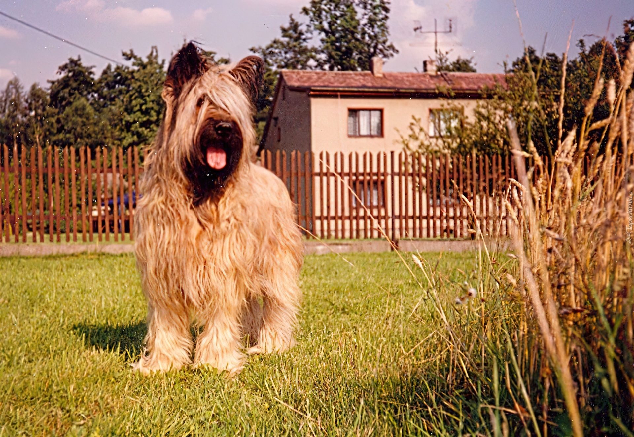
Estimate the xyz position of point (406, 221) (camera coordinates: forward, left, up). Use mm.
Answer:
(7340, -1175, -45)

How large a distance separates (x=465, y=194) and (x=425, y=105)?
13560 millimetres

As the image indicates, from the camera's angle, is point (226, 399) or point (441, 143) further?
point (441, 143)

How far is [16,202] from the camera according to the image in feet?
40.1

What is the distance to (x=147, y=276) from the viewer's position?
3.59 m

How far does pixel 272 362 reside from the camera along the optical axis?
372cm

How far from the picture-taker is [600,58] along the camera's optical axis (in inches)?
76.1

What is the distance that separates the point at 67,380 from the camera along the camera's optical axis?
123 inches

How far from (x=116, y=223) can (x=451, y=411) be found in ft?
36.8

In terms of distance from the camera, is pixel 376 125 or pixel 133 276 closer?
pixel 133 276

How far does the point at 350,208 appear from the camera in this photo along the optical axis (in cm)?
1226

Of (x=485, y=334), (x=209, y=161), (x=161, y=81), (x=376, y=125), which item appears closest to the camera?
(x=485, y=334)

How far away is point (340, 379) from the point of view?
118 inches

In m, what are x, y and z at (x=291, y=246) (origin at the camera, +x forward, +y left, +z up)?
(4.34, 0.20, -0.21)

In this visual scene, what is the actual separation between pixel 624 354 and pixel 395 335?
2.27 meters

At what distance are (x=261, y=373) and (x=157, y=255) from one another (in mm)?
984

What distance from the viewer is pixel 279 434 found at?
8.07 feet

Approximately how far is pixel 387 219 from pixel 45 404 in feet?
36.4

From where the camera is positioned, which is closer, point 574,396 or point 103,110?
point 574,396

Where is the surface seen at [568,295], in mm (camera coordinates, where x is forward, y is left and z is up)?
(1978, -887, -272)

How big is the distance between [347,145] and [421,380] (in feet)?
73.2

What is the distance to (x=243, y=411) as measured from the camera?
9.16 ft

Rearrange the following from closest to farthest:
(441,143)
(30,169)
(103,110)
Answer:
1. (30,169)
2. (441,143)
3. (103,110)
